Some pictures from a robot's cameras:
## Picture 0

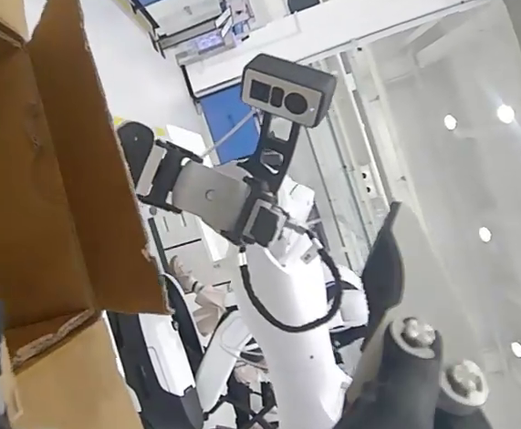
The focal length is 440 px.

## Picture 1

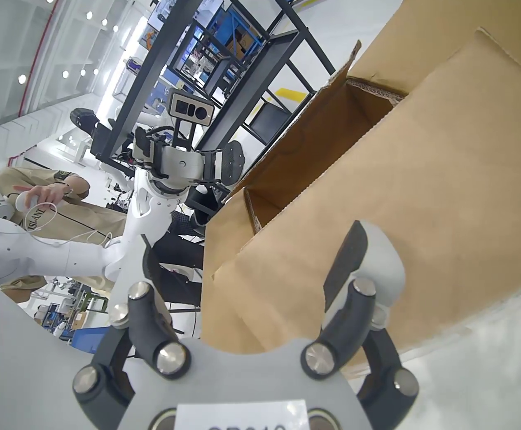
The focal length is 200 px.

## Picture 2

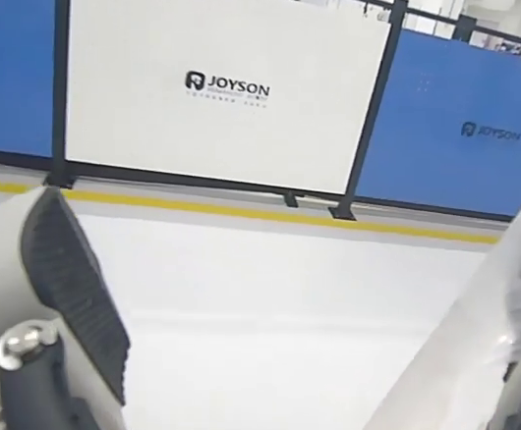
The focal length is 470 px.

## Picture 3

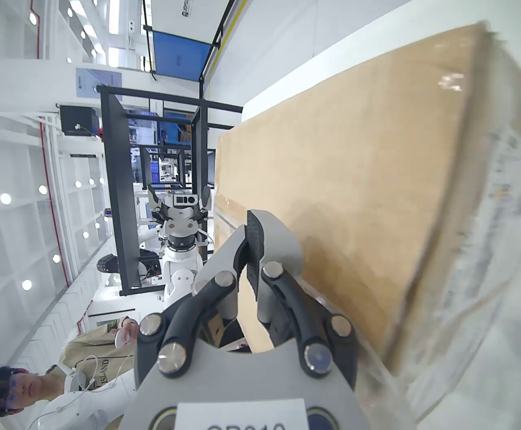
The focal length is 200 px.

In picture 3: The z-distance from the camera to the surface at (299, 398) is 4.6cm.
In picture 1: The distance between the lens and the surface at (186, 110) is 29.0cm.
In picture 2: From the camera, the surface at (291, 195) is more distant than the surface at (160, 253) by 67.3cm.
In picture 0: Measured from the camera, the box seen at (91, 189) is 30.4cm away.
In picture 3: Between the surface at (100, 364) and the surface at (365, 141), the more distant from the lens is the surface at (100, 364).
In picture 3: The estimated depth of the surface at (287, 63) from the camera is 147.3cm.
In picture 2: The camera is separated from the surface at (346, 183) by 263.6cm.
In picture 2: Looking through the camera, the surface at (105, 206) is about 227.3cm away.
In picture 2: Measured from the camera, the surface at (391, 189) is 268.8cm away.
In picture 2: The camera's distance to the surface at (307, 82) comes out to 232.4cm.
